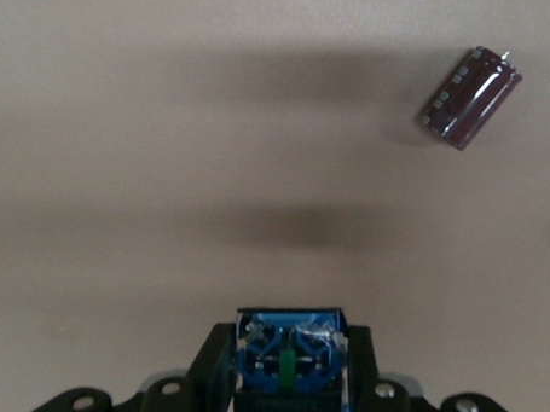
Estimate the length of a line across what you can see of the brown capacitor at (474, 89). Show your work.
True span ≈ 5.4 cm
Endpoints: (435, 137), (502, 56)
Span in pixels = √((502 − 435)² + (137 − 56)²) = 105 px
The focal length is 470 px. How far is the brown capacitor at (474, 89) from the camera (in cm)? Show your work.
Distance = focal length × true span ÷ span in pixels = 470 × 5.4 ÷ 105 = 24.2 cm
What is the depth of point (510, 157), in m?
0.283
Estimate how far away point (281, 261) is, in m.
0.312
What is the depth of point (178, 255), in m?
0.314
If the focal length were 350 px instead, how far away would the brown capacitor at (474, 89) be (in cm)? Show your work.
Distance = focal length × true span ÷ span in pixels = 350 × 5.4 ÷ 105 = 18.0 cm
